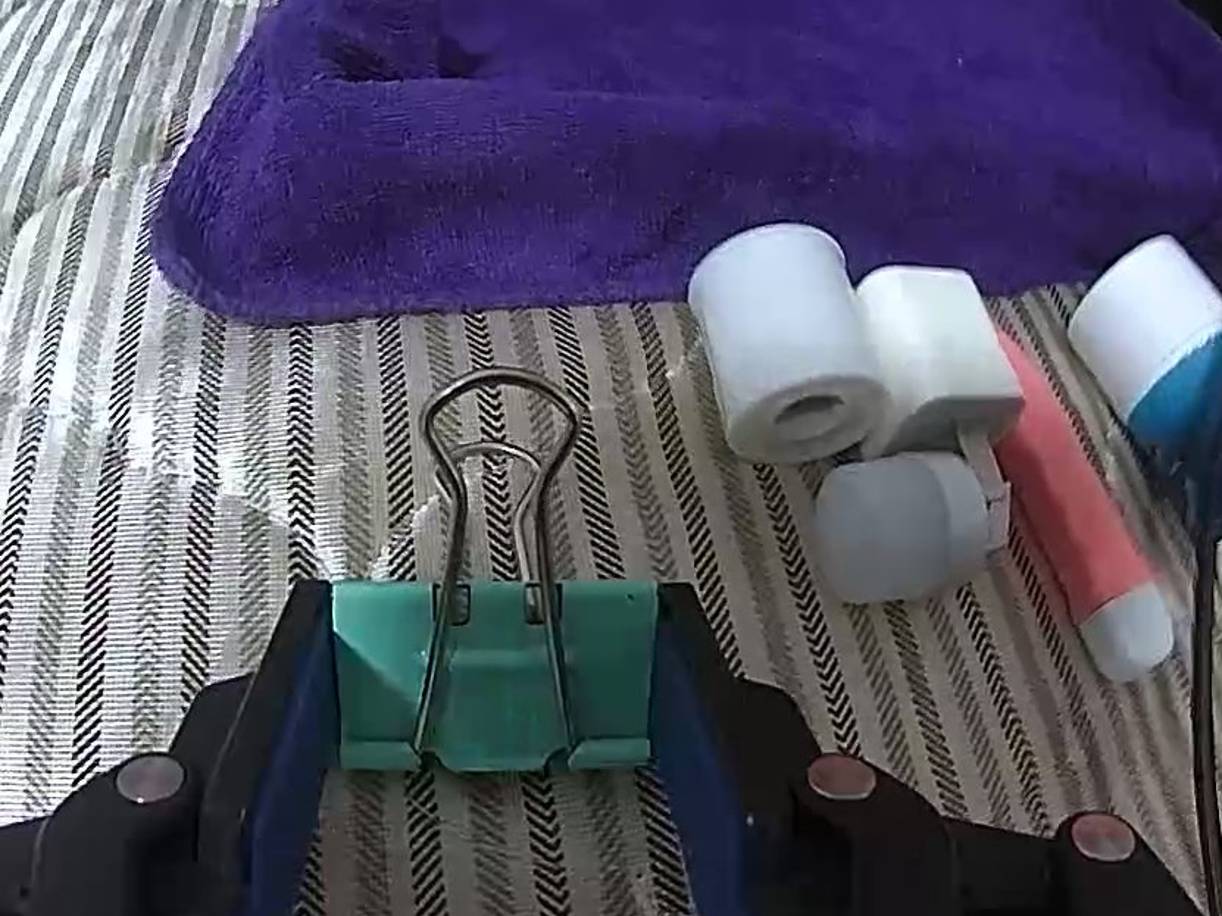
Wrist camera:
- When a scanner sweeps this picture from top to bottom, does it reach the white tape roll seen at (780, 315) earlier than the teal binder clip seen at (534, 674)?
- Yes
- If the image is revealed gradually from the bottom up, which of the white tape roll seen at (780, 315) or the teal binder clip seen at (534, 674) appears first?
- The teal binder clip
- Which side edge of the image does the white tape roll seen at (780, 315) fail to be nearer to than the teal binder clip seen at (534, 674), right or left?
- Left
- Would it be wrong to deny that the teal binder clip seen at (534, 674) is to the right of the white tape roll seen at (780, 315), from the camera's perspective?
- No
